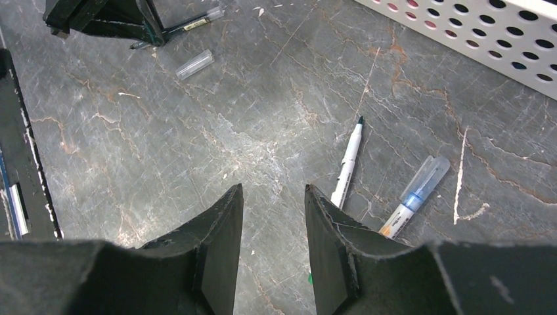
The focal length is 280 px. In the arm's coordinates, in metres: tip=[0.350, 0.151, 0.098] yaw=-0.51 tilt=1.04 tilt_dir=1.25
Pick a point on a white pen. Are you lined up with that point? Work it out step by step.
White pen: at (349, 161)
Where the gripper would land if lowered straight down: (309, 191)
Error right in the picture ~ 0.033 m
Error up in the picture ~ 0.022 m
Picture right, in the arm's axes = (cos(yaw), sin(yaw)) = (cos(-0.51), sin(-0.51)) = (0.873, -0.488)
Picture up, in the arm's axes = (-sin(yaw), cos(yaw)) = (0.488, 0.873)
Move = error right * picture right + error up * picture up = 0.033 * (0.873, -0.488) + 0.022 * (0.488, 0.873) = (0.040, 0.003) m
New position = tip + move = (0.350, 0.151) + (0.040, 0.003) = (0.390, 0.154) m
Length of the move = sqrt(0.040**2 + 0.003**2) = 0.040 m
Lined up (within 0.02 m)? 0.040 >= 0.02, so no
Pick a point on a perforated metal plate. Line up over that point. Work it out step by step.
Perforated metal plate: at (502, 32)
Where the gripper would land if lowered straight down: (309, 191)
Error right in the picture ~ 0.121 m
Error up in the picture ~ 0.085 m
Picture right, in the arm's axes = (cos(yaw), sin(yaw)) = (cos(-0.51), sin(-0.51)) = (0.873, -0.488)
Picture up, in the arm's axes = (-sin(yaw), cos(yaw)) = (0.488, 0.873)
Move = error right * picture right + error up * picture up = 0.121 * (0.873, -0.488) + 0.085 * (0.488, 0.873) = (0.147, 0.015) m
New position = tip + move = (0.350, 0.151) + (0.147, 0.015) = (0.497, 0.166) m
Length of the move = sqrt(0.147**2 + 0.015**2) = 0.148 m
Lined up to begin with (within 0.02 m)? 0.148 >= 0.02, so no
